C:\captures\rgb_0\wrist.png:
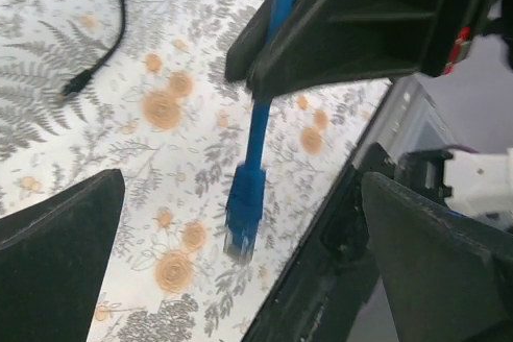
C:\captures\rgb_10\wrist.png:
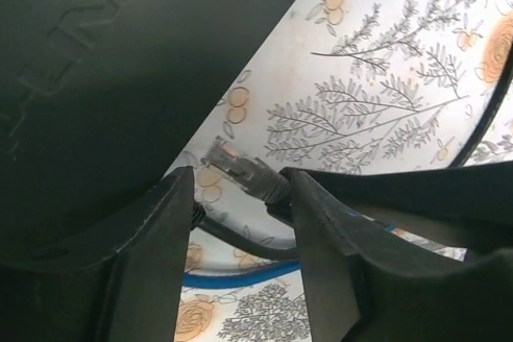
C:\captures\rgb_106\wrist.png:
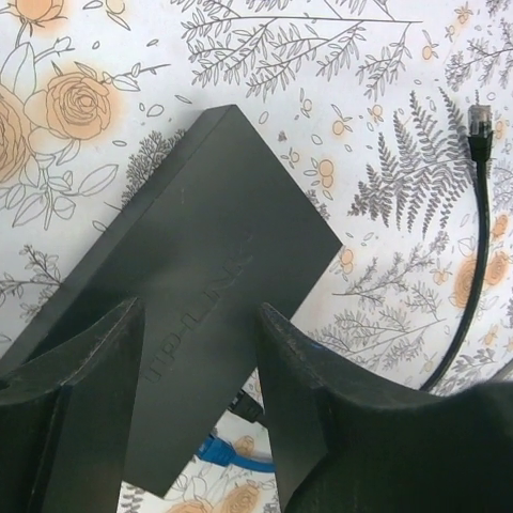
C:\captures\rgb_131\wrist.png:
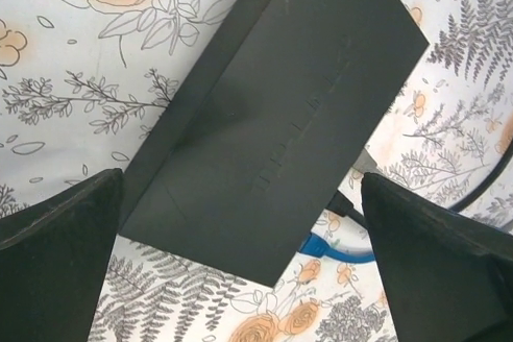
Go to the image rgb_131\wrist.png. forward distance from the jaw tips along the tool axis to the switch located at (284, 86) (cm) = 5
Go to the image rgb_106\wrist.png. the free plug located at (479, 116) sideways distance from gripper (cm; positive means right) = 19
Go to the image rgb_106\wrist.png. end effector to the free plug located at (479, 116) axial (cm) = 18
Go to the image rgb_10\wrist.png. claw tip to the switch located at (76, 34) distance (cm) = 7
